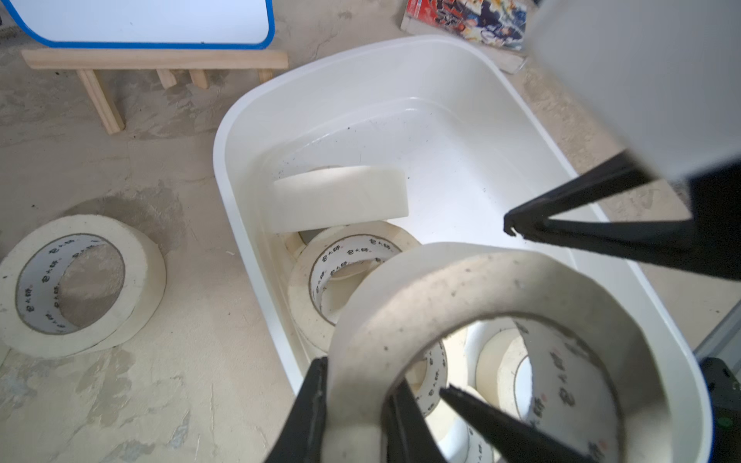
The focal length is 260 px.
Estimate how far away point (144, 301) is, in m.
0.23
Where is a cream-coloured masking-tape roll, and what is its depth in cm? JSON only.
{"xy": [93, 232], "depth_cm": 23.1}
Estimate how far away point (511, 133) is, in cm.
32.8
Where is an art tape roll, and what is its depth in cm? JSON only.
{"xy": [333, 196], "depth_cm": 17.1}
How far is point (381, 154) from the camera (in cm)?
33.4
